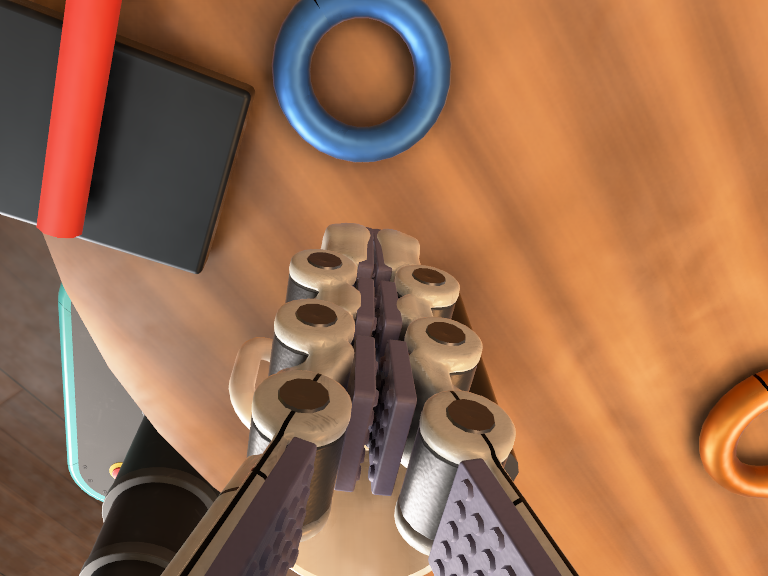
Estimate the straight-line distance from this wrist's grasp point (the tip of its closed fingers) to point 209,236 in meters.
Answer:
0.150

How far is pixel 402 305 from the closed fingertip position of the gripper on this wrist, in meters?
0.028

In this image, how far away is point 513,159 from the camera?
11.19 inches

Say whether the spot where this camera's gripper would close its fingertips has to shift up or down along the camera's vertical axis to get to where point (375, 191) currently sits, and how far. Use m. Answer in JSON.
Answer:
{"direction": "up", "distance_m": 0.047}

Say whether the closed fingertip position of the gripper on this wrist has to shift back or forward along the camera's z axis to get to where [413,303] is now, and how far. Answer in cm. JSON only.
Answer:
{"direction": "back", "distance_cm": 2.4}

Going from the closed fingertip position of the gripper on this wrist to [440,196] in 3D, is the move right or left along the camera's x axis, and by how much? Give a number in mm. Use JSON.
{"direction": "right", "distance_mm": 31}

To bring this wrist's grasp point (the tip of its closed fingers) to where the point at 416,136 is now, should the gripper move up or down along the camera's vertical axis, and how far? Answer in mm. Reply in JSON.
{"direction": "up", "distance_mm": 67}

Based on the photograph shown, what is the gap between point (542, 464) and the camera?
1.236 ft

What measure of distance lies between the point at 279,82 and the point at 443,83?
2.68 inches

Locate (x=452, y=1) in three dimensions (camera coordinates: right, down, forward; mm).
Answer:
(29, -119, 251)

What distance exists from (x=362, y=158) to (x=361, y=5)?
61 millimetres

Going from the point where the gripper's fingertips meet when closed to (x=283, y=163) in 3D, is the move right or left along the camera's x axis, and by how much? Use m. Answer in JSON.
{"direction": "left", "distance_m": 0.042}

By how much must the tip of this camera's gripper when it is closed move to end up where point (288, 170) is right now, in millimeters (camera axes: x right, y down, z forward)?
(-40, -56, 132)

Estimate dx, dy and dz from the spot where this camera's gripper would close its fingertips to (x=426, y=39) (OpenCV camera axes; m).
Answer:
(0.021, -0.102, 0.094)

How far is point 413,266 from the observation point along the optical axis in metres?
0.140

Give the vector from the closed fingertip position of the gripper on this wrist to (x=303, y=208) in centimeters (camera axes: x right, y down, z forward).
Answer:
(-3.4, -4.0, 14.1)

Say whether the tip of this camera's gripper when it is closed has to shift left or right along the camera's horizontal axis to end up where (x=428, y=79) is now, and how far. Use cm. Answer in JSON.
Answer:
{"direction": "right", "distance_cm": 2.3}

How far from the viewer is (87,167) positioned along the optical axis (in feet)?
0.795

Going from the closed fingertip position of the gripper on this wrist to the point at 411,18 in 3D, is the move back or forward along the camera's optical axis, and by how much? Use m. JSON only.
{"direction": "forward", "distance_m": 0.090}

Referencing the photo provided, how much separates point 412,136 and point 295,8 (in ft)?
0.227
